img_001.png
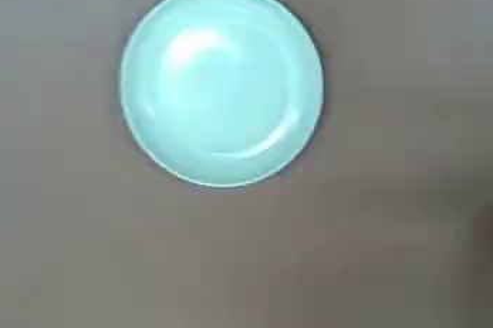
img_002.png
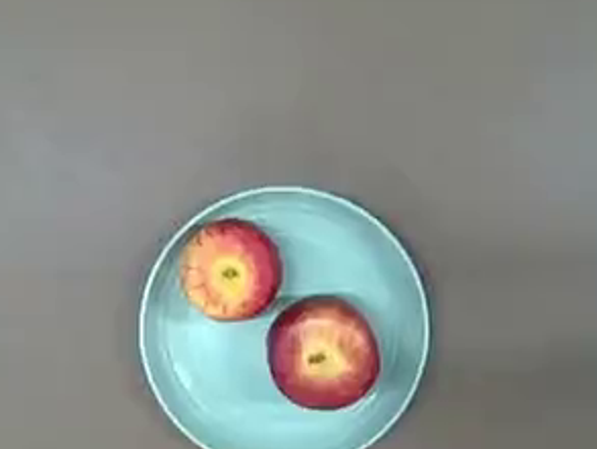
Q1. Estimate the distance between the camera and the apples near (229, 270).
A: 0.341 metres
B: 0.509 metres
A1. B

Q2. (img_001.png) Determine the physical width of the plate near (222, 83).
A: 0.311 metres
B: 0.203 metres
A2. B

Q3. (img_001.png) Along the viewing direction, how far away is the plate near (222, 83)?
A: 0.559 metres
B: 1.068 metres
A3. A

